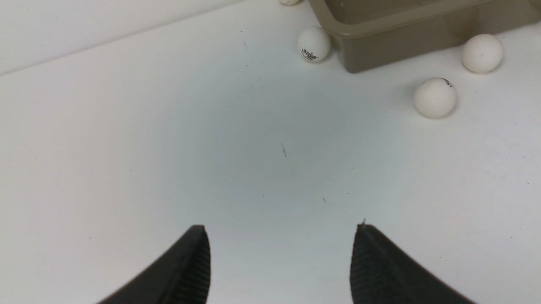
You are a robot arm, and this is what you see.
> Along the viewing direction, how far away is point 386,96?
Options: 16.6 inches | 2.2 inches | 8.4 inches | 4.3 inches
16.6 inches
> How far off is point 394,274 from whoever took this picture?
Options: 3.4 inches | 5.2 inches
3.4 inches
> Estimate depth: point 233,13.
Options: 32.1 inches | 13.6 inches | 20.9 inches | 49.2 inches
20.9 inches
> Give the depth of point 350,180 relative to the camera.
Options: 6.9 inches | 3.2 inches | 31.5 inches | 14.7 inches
14.7 inches
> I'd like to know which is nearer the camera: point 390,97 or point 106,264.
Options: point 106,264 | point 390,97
point 106,264
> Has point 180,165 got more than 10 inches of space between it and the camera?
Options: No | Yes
Yes
